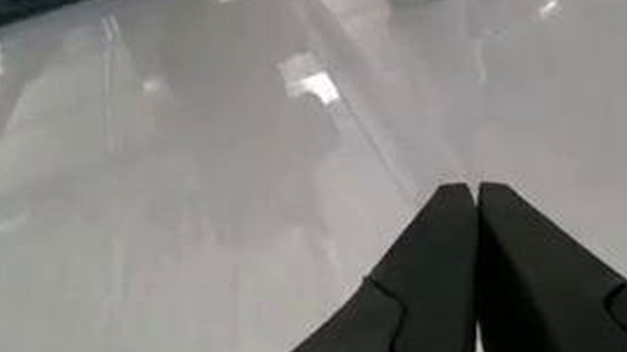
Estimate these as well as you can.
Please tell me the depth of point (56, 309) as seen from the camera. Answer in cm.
37.4 centimetres
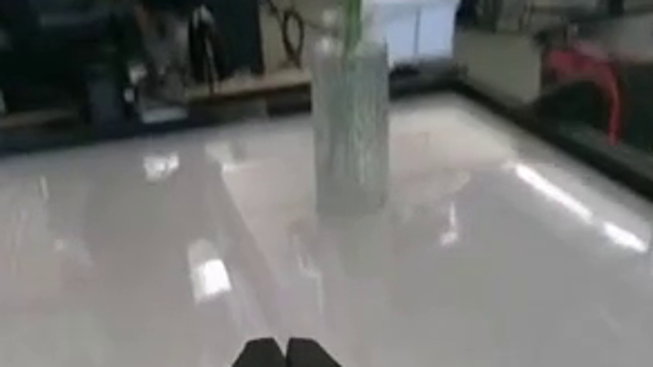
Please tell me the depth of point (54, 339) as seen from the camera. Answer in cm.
39.4 centimetres
